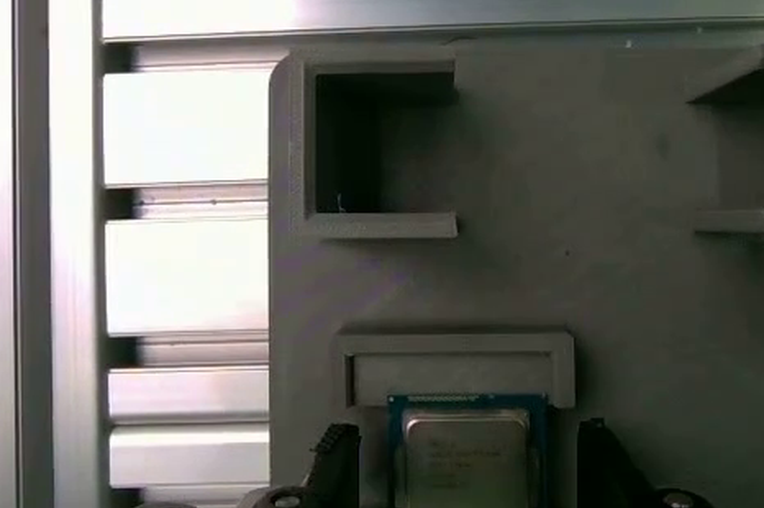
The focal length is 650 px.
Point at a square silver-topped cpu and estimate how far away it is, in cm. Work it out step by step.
Position in the image: (468, 459)
Edges: (402, 478), (528, 478)
Apparent size = 528 − 402 = 126 px
Physical size ≈ 2.9 cm
Distance from the camera = focal length × physical size / apparent size = 650 × 2.9 / 126 = 15.0 cm
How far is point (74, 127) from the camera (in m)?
0.175
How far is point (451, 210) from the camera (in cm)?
16.6
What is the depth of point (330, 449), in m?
0.137
